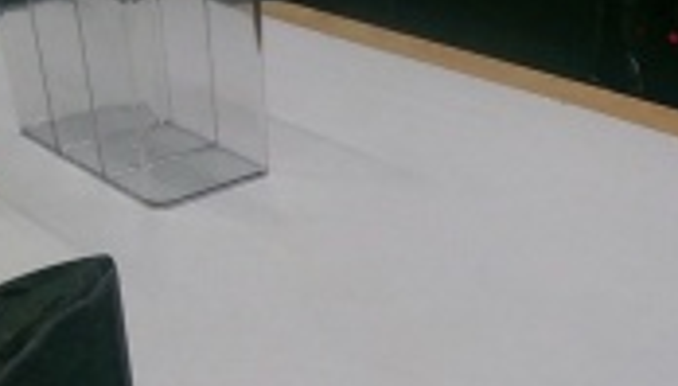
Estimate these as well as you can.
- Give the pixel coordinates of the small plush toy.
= Small plush toy not visible
